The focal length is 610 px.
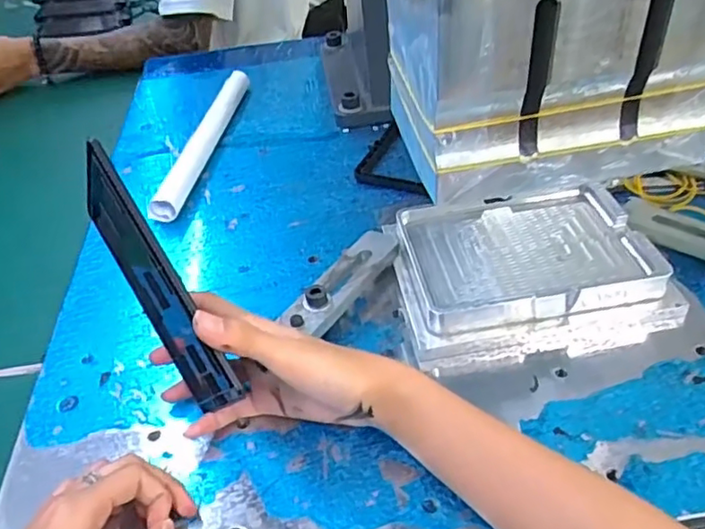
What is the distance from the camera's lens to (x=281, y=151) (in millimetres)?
680

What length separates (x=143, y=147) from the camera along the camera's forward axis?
0.723 m

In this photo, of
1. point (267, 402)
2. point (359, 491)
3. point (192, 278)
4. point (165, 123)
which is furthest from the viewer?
point (165, 123)

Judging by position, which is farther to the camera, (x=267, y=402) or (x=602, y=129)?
(x=267, y=402)

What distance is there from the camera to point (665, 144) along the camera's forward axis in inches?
14.03

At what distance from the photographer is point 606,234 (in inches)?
18.97

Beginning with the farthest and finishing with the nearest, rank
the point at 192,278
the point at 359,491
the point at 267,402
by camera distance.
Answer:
the point at 192,278
the point at 267,402
the point at 359,491

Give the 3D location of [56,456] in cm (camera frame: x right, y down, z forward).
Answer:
(-19.6, 12.7, 40.5)

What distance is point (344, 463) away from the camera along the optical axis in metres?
0.381

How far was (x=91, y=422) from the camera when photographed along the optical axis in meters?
0.424

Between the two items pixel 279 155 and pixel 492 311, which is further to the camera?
pixel 279 155

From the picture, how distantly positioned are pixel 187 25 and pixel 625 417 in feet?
2.776

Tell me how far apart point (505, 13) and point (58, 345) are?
400 mm

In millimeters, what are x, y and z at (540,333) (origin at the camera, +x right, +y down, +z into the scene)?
(135, 49, 441)

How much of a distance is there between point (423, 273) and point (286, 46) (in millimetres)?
583

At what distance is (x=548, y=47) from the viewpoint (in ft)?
1.016

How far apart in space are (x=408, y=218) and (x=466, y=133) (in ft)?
0.590

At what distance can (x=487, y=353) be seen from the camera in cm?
43.9

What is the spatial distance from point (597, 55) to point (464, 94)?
7.1 centimetres

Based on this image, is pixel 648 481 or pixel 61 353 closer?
pixel 648 481

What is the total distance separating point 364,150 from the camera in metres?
0.662

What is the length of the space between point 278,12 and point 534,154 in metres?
0.862

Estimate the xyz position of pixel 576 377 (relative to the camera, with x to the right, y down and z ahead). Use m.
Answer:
(0.171, 0.087, 0.468)
